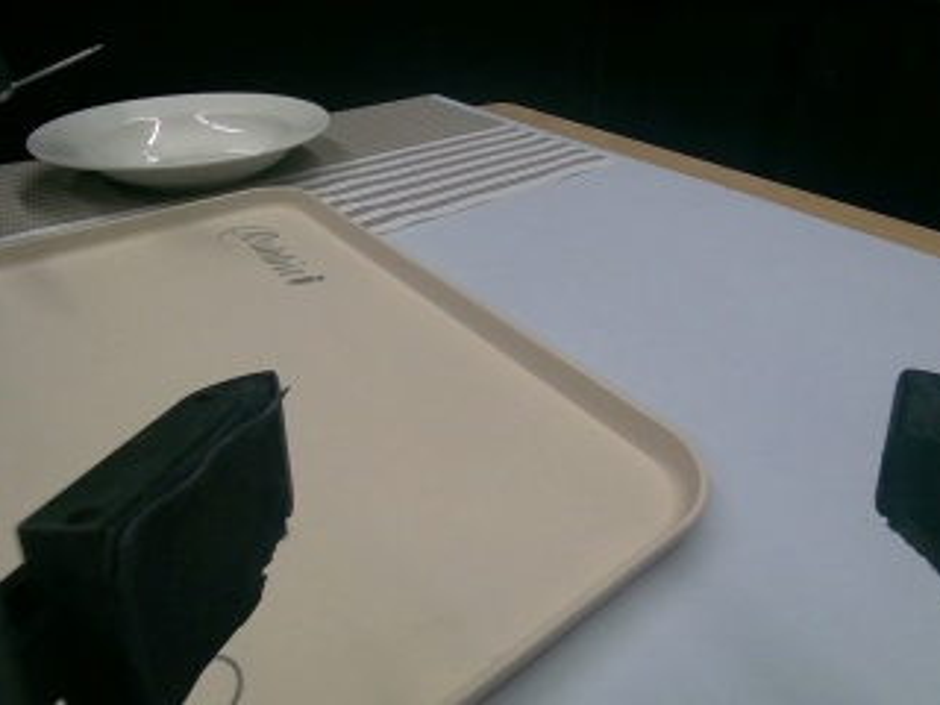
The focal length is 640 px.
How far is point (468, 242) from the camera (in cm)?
40.7
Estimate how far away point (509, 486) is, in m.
0.230
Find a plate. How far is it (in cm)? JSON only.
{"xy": [198, 139], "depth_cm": 53.9}
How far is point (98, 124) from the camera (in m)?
0.516
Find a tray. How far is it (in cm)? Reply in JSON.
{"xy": [497, 489], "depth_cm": 22.9}
